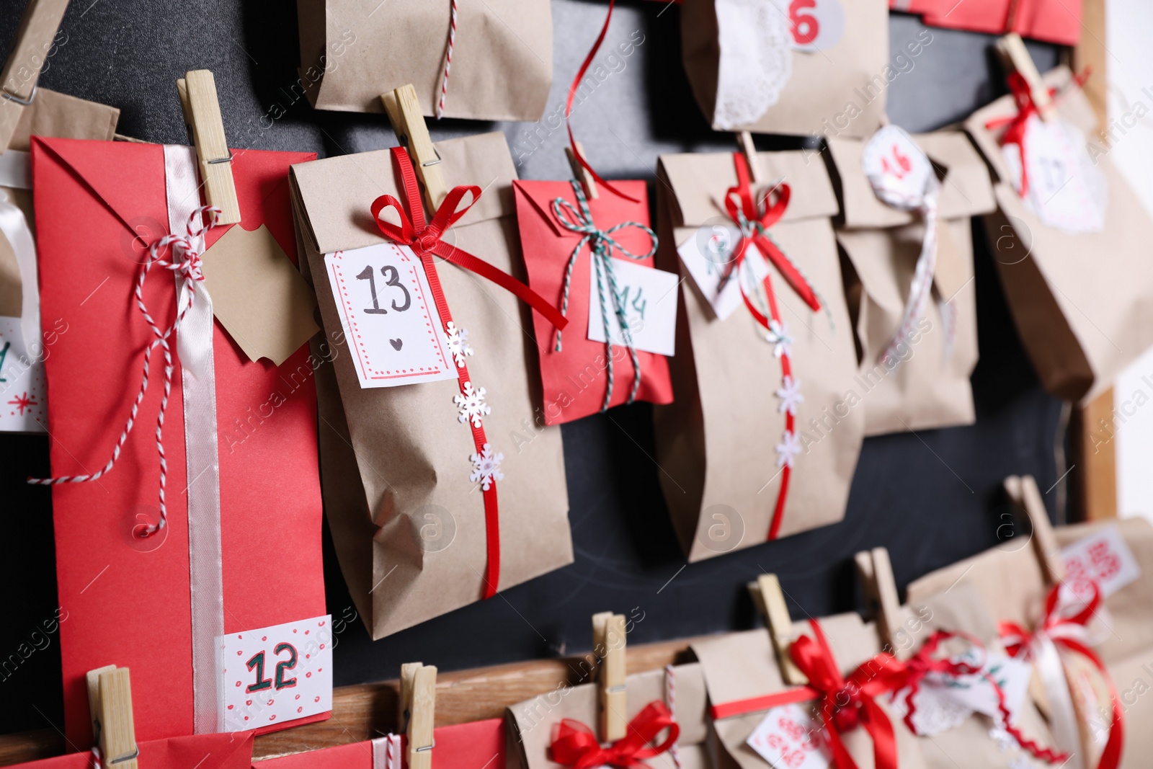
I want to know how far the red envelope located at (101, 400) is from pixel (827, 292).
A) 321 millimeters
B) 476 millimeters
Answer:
A
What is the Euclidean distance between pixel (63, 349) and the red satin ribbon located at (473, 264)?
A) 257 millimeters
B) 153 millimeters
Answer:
B
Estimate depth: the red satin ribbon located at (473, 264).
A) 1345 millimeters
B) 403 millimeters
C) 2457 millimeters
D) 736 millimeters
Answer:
B
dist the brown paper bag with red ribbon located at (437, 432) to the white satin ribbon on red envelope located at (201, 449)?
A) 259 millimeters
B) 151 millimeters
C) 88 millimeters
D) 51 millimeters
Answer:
C
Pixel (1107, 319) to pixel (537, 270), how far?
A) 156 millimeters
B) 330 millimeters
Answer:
B
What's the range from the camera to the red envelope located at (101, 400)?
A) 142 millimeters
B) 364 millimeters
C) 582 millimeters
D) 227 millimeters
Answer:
B
